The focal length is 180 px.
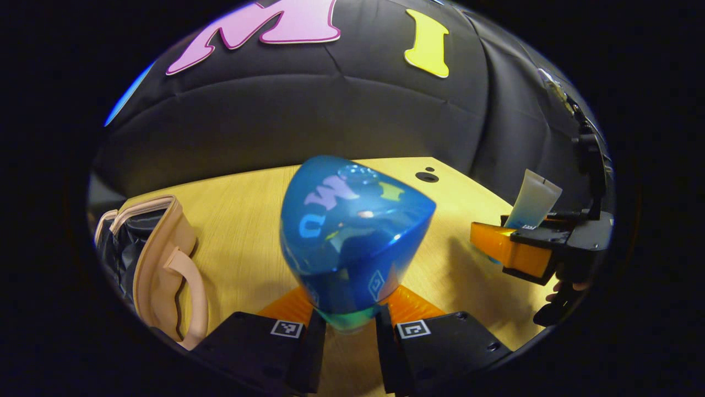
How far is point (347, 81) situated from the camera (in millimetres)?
273

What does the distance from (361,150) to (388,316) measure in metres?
0.384

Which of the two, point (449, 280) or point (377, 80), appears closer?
point (449, 280)

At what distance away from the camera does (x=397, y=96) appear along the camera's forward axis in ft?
1.059

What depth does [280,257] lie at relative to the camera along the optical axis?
191 millimetres

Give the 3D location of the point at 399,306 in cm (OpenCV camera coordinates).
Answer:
(2.7, 7.5, 9.2)

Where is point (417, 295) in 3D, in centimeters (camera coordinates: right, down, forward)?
(4.3, 7.4, 10.4)

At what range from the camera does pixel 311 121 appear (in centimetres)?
31.6

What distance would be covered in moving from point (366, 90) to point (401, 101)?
0.090 meters

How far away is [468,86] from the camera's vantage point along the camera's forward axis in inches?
12.82

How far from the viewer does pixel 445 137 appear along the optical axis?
17.34 inches

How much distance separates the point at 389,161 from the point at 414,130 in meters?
0.116

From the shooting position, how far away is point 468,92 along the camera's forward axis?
1.120ft

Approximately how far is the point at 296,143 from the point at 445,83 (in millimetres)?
414

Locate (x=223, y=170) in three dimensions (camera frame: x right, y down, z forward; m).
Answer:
(-0.303, -0.083, 0.317)

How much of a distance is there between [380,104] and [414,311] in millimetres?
398

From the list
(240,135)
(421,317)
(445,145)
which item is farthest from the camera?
(445,145)

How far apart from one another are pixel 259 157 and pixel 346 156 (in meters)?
0.200

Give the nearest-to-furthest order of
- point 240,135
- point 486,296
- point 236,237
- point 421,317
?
point 421,317, point 486,296, point 236,237, point 240,135

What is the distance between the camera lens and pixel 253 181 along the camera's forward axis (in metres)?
0.322

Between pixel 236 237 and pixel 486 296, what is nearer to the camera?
pixel 486 296

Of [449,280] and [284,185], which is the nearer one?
[449,280]

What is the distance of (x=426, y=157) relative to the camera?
18.62 inches
